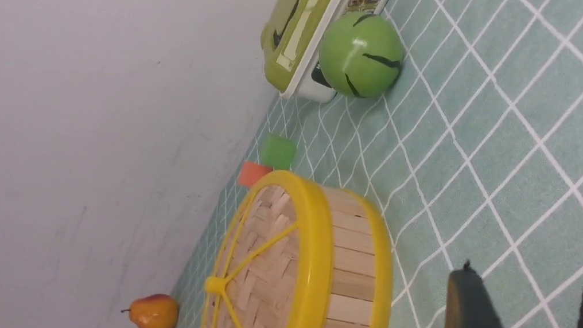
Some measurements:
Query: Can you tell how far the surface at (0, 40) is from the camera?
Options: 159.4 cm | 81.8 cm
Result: 81.8 cm
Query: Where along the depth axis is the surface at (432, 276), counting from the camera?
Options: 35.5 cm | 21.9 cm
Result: 35.5 cm
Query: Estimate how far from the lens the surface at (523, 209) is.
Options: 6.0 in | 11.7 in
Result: 11.7 in
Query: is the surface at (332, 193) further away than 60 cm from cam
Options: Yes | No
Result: No
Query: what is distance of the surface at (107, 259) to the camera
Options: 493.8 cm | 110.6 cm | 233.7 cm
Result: 110.6 cm
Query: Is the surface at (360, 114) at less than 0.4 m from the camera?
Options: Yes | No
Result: No
